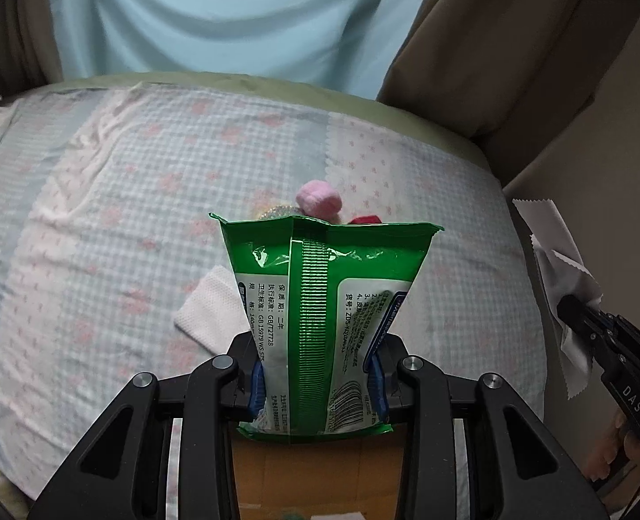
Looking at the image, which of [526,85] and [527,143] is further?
[527,143]

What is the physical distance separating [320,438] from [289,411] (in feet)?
0.064

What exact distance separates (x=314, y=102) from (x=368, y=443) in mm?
691

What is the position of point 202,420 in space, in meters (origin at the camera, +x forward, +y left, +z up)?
(0.054, 0.028, -0.040)

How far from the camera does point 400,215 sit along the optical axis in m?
0.507

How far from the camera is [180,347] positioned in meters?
0.326

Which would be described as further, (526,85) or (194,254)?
(526,85)

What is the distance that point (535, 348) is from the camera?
0.465m

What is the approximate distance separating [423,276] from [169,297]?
0.418 m

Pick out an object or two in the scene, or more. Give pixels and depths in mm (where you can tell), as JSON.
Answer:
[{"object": "pink pom-pom", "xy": [319, 199], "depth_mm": 408}, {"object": "green wet-wipe pack", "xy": [318, 308], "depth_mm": 80}, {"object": "open cardboard box", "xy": [314, 486]}]

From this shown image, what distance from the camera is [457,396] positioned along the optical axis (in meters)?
0.067

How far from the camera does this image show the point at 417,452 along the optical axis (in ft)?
0.154

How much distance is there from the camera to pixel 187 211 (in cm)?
39.8

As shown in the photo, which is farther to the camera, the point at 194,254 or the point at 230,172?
the point at 230,172

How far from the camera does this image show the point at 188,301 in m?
0.348

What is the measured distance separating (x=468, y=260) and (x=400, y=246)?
1.686 ft

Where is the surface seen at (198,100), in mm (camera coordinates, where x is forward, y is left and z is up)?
(481, 266, 344)

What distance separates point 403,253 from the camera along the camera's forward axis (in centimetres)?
8.2
